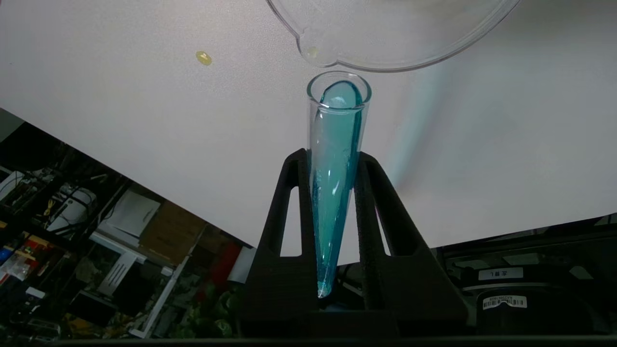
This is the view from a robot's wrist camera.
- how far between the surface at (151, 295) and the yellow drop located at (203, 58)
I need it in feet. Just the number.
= 9.1
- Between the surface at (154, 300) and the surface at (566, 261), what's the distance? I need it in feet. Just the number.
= 9.2
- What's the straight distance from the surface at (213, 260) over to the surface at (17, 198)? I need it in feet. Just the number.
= 5.1
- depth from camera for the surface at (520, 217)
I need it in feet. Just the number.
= 0.7
